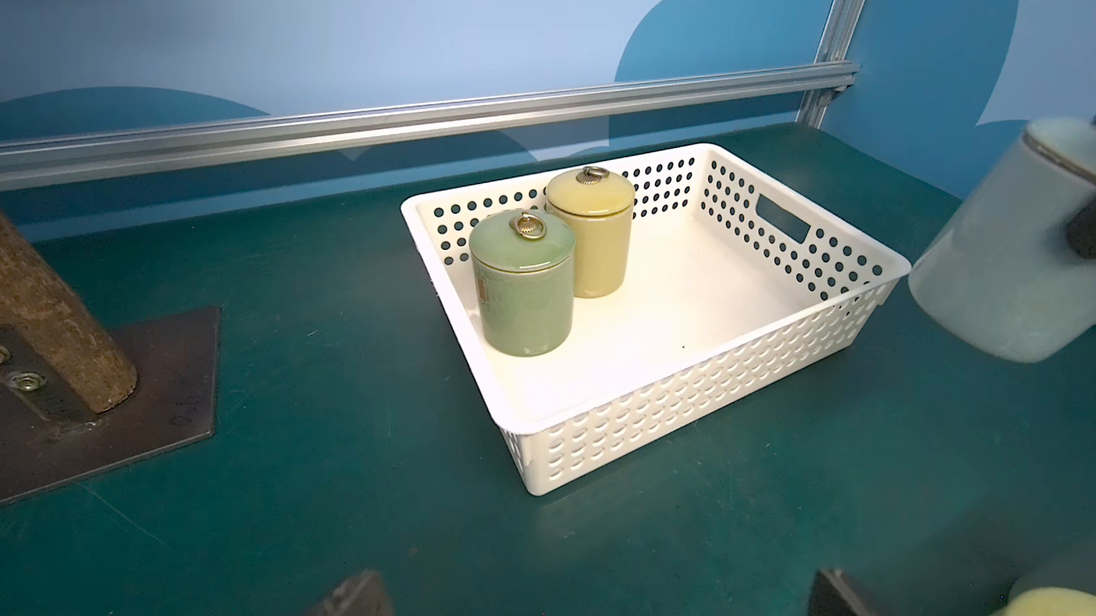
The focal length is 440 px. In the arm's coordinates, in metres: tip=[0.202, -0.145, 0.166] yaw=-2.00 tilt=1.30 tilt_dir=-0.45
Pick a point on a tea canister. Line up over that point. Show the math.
Tea canister: pixel (588, 194)
Going straight down, the gripper lands: below the image
Error right in the image ≈ -0.006 m
Error up in the image ≈ 0.293 m
Image right, in the arm's axes = (cos(yaw), sin(yaw)) = (cos(-2.00), sin(-2.00)) = (-0.416, -0.909)
Image up, in the arm's axes = (-sin(yaw), cos(yaw)) = (0.909, -0.416)
Move = error right × image right + error up × image up = -0.006 × (-0.416, -0.909) + 0.293 × (0.909, -0.416) = (0.269, -0.116) m
New position = tip + move = (0.202, -0.145) + (0.269, -0.116) = (0.471, -0.261) m
Length of the move = √(0.269² + (-0.116)²) = 0.293 m
Lined up already (within 0.02 m)? 0.293 ≥ 0.02, so no
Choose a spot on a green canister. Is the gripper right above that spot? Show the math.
Green canister: pixel (523, 244)
Going straight down, the gripper lands: below the image
Error right in the image ≈ -0.050 m
Error up in the image ≈ 0.225 m
Image right, in the arm's axes = (cos(yaw), sin(yaw)) = (cos(-2.00), sin(-2.00)) = (-0.416, -0.909)
Image up, in the arm's axes = (-sin(yaw), cos(yaw)) = (0.909, -0.416)
Move = error right × image right + error up × image up = -0.050 × (-0.416, -0.909) + 0.225 × (0.909, -0.416) = (0.225, -0.048) m
New position = tip + move = (0.202, -0.145) + (0.225, -0.048) = (0.427, -0.193) m
Length of the move = √(0.225² + (-0.048)²) = 0.230 m
Lined up (within 0.02 m)? 0.230 ≥ 0.02, so no
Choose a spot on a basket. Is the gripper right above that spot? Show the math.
Basket: pixel (755, 288)
Going straight down, the gripper lands: below the image
Error right in the image ≈ 0.156 m
Error up in the image ≈ 0.294 m
Image right, in the arm's axes = (cos(yaw), sin(yaw)) = (cos(-2.00), sin(-2.00)) = (-0.416, -0.909)
Image up, in the arm's axes = (-sin(yaw), cos(yaw)) = (0.909, -0.416)
Move = error right × image right + error up × image up = 0.156 × (-0.416, -0.909) + 0.294 × (0.909, -0.416) = (0.202, -0.264) m
New position = tip + move = (0.202, -0.145) + (0.202, -0.264) = (0.404, -0.409) m
Length of the move = √(0.202² + (-0.264)²) = 0.332 m
Lined up (within 0.02 m)? 0.332 ≥ 0.02, so no
